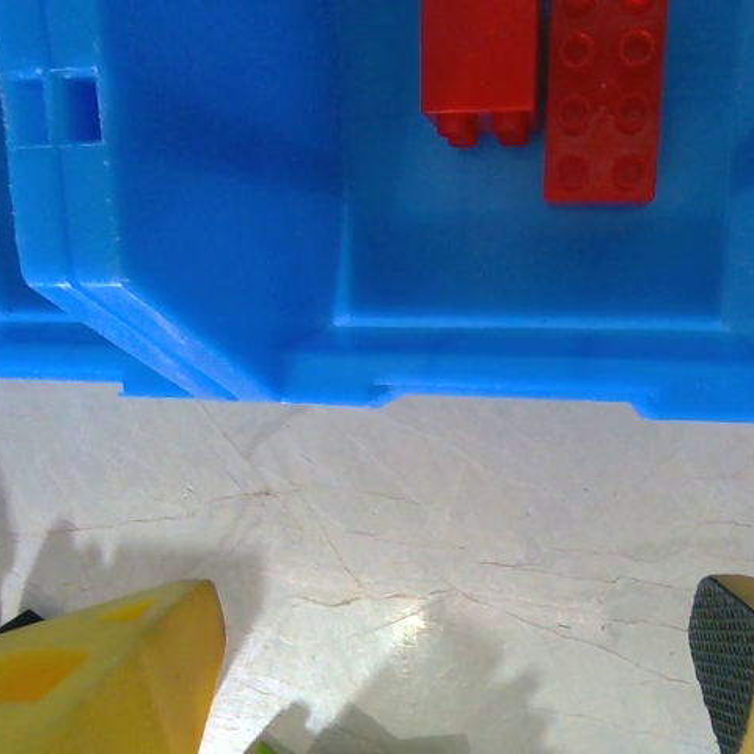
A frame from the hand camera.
(1) In the camera image, which side of the small red plastic brick located at column 607, row 43, left or right, is the one nearer the gripper?
(A) left (B) right
Solution: A
(2) To keep a tool well away from the small red plastic brick located at column 607, row 43, on which side of the red lego located at column 478, row 43 should it wait, right or left in the image?
(A) right (B) left
Solution: B
